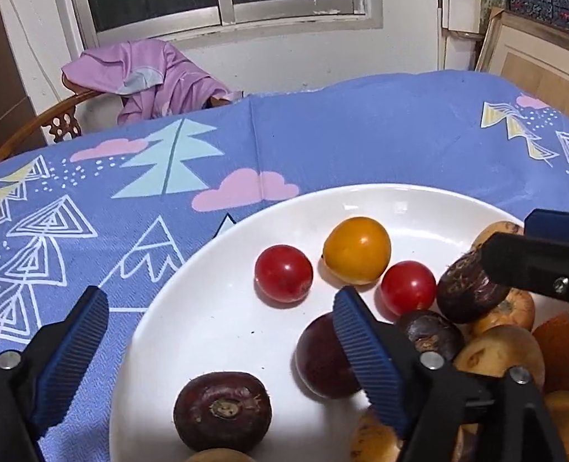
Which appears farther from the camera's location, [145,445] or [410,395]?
[145,445]

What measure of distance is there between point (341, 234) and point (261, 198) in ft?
0.334

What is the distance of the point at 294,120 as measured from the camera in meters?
0.365

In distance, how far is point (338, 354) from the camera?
13.4 centimetres

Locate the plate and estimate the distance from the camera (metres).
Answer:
(225, 337), 0.174 metres

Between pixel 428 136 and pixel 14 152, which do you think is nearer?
pixel 428 136

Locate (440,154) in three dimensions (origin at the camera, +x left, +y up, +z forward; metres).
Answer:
(-0.160, 0.072, 0.313)

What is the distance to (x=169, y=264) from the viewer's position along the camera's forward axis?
0.735 feet

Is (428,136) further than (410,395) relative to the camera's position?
Yes

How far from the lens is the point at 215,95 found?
0.696 metres

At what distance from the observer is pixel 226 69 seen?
1113mm

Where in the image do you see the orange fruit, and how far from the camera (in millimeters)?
[357,249], 180 millimeters

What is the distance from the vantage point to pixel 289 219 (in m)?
0.212

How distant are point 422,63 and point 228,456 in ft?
4.956

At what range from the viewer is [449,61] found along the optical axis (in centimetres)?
124.1

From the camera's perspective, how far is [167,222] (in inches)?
10.08

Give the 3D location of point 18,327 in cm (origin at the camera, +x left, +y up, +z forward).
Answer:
(18.0, -7.4, 17.9)

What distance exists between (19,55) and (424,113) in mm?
1303

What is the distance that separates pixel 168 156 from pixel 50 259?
0.156 m
